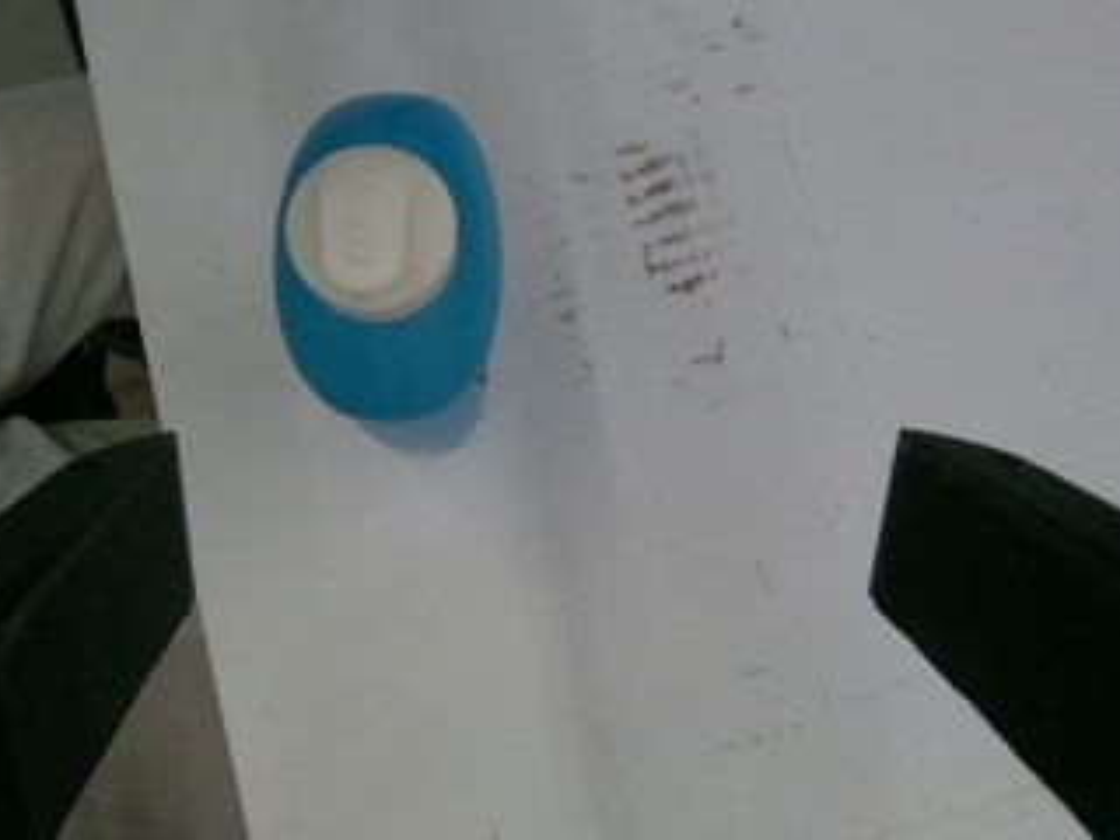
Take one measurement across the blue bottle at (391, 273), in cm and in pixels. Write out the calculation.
Real size ≈ 4.9 cm
Edges: (278, 273), (498, 273)
Size in pixels = 498 - 278 = 220 px
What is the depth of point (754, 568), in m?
0.33
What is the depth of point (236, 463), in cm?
33.1
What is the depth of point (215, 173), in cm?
34.2
